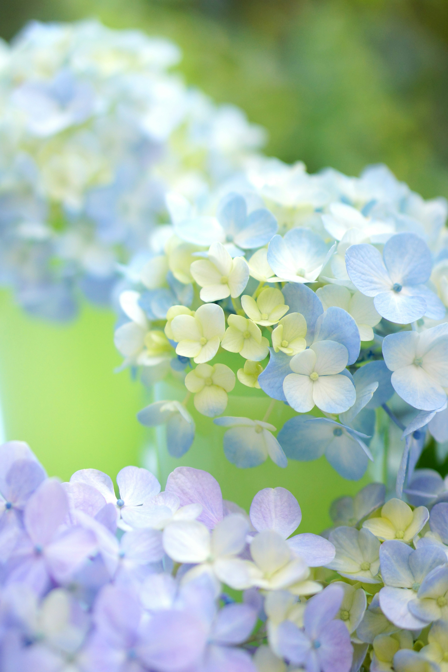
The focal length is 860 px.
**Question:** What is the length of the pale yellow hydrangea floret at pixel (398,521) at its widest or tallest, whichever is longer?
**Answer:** about 2.3 centimeters

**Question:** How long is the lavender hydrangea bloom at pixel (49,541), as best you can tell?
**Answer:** about 3.4 centimeters

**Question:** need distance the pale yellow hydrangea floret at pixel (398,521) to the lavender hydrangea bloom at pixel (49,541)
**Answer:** about 12.3 centimeters

